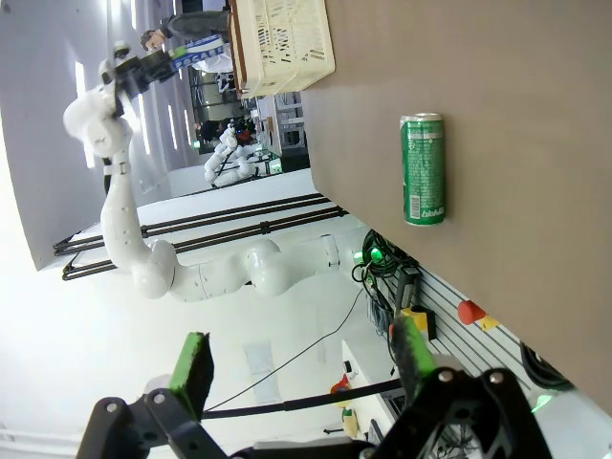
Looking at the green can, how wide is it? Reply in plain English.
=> I'd estimate 5.3 cm.
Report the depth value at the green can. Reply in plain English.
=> 39.4 cm.
